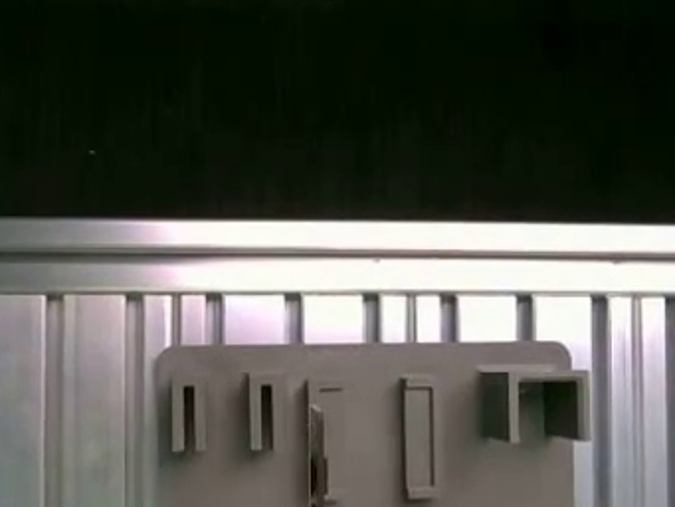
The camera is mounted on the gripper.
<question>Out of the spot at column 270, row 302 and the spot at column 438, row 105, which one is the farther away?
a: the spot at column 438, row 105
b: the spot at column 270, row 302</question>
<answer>a</answer>
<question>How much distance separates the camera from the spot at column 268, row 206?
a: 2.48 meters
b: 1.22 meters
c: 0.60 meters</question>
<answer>b</answer>
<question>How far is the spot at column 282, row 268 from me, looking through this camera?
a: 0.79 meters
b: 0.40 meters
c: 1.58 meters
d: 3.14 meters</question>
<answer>b</answer>
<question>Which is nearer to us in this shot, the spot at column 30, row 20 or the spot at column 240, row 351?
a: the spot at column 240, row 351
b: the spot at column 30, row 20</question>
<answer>a</answer>
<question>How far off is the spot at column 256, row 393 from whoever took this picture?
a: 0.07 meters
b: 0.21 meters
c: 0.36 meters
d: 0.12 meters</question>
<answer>c</answer>
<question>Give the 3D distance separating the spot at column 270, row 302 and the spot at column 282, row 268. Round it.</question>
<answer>0.02 meters.</answer>
